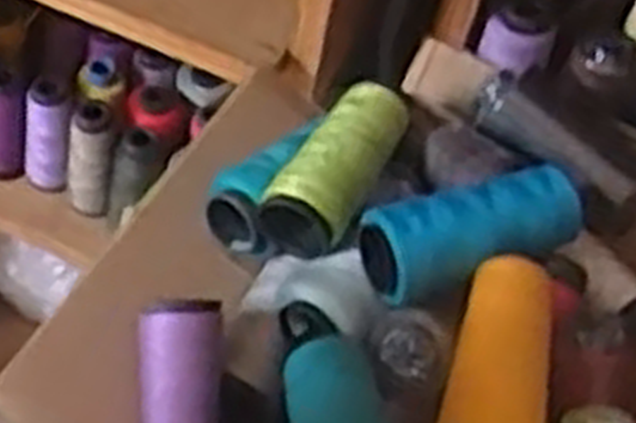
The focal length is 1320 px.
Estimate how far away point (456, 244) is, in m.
0.677
